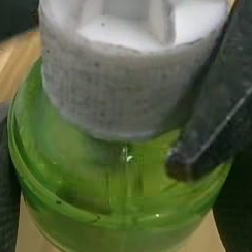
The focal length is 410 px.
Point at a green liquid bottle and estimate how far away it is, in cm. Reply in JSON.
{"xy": [108, 195], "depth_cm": 6.2}
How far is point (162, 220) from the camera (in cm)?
6.4
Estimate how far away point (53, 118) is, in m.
0.06
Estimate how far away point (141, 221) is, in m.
0.06
